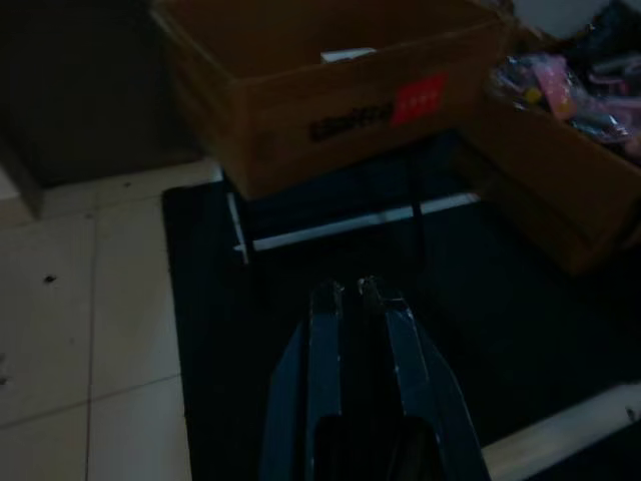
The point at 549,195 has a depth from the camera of 90.0 centimetres.
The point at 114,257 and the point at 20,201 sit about 30.6 centimetres from each other.
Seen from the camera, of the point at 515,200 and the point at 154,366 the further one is the point at 515,200.
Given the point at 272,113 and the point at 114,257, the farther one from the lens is the point at 114,257.
